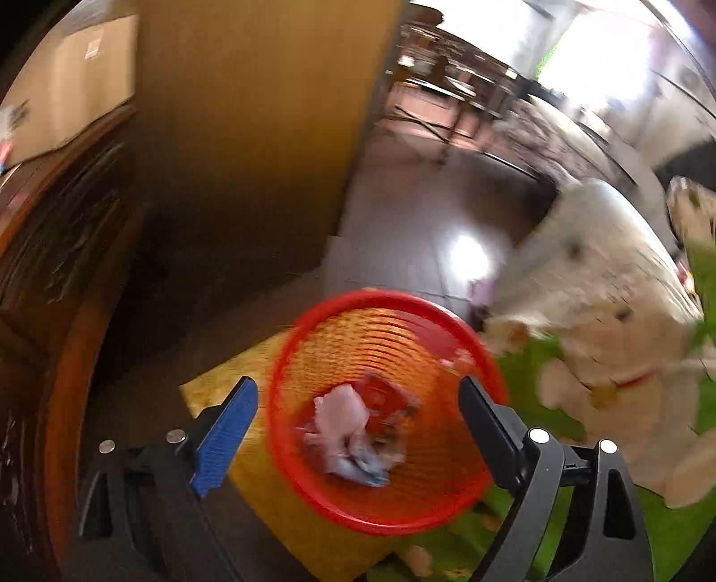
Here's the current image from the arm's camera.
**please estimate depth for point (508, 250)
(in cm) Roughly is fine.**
100 centimeters

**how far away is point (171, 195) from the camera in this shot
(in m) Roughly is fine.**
0.48 meters

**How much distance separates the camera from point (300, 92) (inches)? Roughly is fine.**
14 inches

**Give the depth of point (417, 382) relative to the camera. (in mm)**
303 millimeters

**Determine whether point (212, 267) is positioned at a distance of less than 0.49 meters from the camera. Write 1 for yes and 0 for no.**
0

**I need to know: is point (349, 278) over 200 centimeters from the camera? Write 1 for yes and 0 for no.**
0

